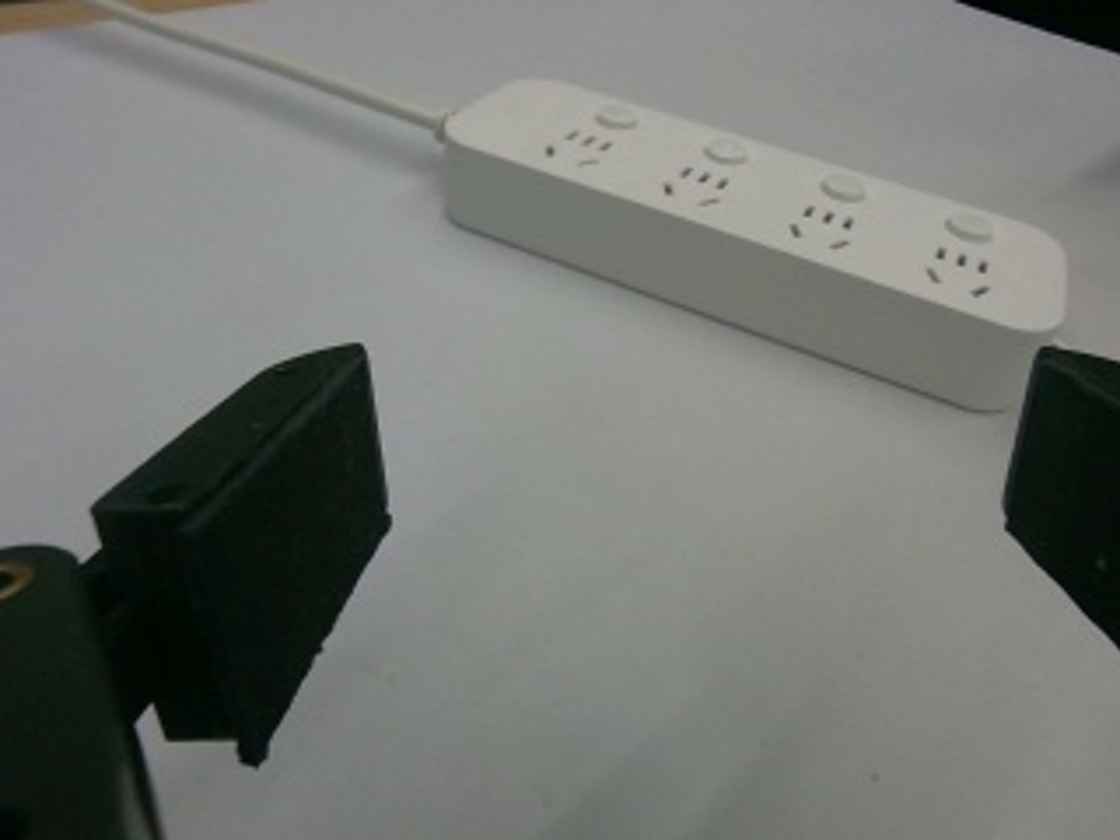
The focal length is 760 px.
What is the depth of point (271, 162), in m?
0.284
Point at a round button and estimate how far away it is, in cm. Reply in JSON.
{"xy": [845, 187], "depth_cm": 25.0}
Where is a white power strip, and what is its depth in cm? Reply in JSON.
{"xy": [880, 274], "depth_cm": 21.7}
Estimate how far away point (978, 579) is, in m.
0.181
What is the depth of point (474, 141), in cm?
24.6
